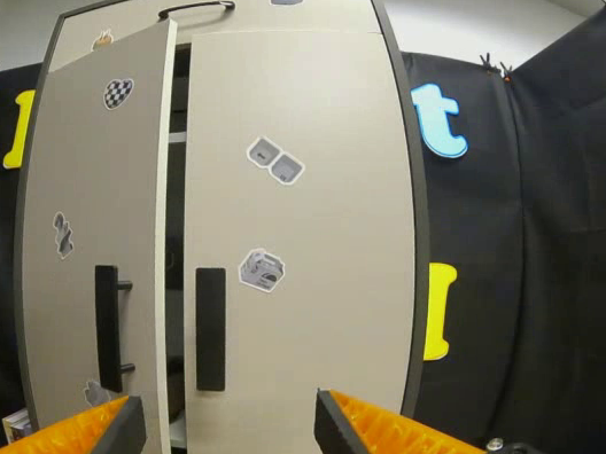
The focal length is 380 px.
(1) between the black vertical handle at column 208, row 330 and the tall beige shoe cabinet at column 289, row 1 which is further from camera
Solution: the tall beige shoe cabinet
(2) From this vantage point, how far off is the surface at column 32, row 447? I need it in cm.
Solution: 6.9 cm
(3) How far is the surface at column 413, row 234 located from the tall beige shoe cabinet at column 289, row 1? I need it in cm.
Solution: 41.7 cm
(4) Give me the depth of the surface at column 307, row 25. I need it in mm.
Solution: 450 mm
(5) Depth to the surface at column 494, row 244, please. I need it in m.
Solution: 0.961 m
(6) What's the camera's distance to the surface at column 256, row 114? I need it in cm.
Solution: 34.0 cm
